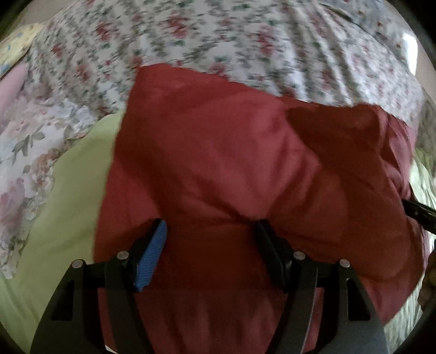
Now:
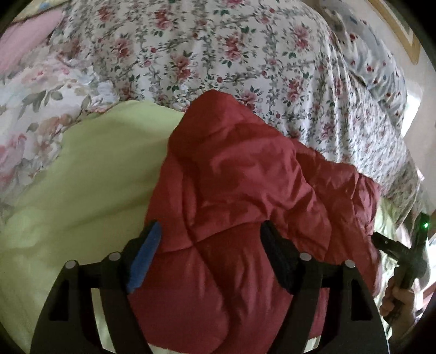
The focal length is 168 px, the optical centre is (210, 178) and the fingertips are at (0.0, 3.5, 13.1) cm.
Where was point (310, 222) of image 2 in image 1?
[317, 199]
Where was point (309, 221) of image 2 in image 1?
[315, 197]
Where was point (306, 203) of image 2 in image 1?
[307, 175]
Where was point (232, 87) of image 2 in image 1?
[195, 65]
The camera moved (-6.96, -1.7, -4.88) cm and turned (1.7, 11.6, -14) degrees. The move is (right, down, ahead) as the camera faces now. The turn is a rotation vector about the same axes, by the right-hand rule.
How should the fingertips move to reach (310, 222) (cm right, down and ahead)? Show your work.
Match in image 1: (317, 199)
Lens distortion: too large to triangulate
Depth by eye ≈ 15.4 cm
Right of the camera ≈ 10.9 cm
Down from the camera ≈ 4.8 cm
From the fingertips = (right, down, depth) - fingertips = (10.9, 4.8, 15.4) - (0.0, 3.5, 13.1) = (10.9, 1.3, 2.3) cm
If I closed now, would that point be between the fingertips? no
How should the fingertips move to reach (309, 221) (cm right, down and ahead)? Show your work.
Match in image 1: (315, 197)
Lens distortion: too large to triangulate
Depth by eye ≈ 15.5 cm
Right of the camera ≈ 10.8 cm
Down from the camera ≈ 4.7 cm
From the fingertips = (right, down, depth) - fingertips = (10.8, 4.7, 15.5) - (0.0, 3.5, 13.1) = (10.8, 1.2, 2.4) cm
If I closed now, would that point be between the fingertips? no
